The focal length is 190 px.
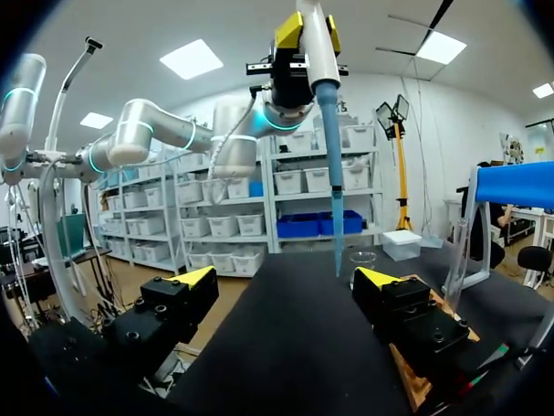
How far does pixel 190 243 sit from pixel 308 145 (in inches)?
76.13

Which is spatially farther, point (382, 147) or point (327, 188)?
point (382, 147)

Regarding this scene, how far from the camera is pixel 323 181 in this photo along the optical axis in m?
1.828

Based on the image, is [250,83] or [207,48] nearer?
[207,48]

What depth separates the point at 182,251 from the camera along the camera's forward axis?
2476 mm

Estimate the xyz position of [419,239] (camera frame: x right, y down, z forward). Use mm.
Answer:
(447, 103, 482)

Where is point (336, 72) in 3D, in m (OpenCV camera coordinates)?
(0.043, -0.101, 0.114)

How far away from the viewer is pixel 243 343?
0.877ft

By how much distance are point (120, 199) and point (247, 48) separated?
2.909 meters

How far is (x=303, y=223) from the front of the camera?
1.824 m

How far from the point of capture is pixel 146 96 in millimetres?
2126

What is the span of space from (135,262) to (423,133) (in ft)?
16.309

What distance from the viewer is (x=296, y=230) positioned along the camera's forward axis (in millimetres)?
1854

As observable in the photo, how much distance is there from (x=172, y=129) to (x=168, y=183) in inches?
86.11

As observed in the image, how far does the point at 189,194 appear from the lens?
2.041 m

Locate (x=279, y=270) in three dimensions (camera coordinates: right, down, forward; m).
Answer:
(0.007, 0.199, 0.595)

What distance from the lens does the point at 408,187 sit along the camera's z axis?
6.851ft

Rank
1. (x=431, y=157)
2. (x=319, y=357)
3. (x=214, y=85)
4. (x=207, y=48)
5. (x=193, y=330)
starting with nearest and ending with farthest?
(x=193, y=330) < (x=319, y=357) < (x=207, y=48) < (x=431, y=157) < (x=214, y=85)

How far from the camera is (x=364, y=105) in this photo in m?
2.114

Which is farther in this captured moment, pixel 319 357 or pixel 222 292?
pixel 222 292

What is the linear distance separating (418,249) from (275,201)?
5.082 feet

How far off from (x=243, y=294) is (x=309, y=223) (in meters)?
1.424

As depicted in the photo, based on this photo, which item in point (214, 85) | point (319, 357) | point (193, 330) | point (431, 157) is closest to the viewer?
point (193, 330)
